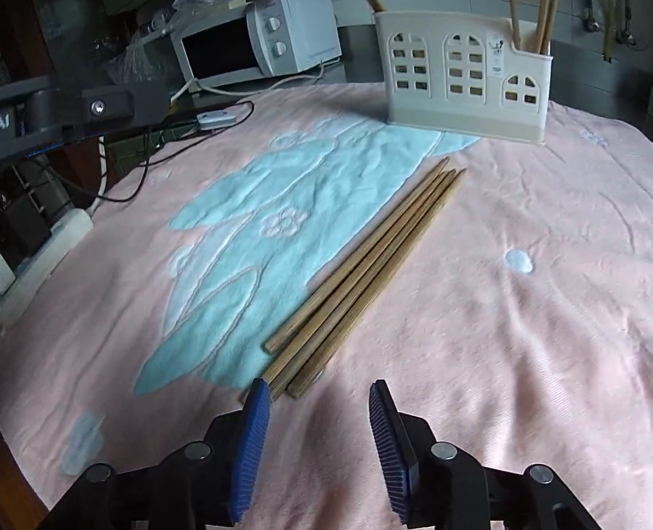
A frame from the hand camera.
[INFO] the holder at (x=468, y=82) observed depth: 30.6cm
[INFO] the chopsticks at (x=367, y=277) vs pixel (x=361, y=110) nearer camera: the chopsticks at (x=367, y=277)
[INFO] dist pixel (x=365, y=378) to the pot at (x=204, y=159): not in this picture
